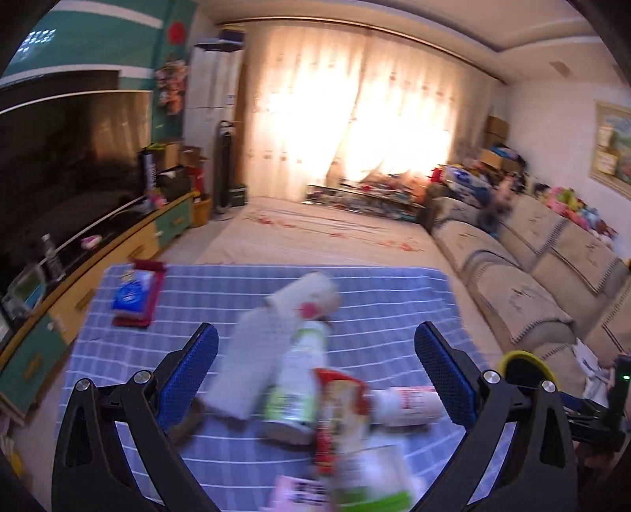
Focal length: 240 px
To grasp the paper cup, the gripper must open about 0.08 m.
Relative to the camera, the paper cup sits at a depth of 0.32 m.
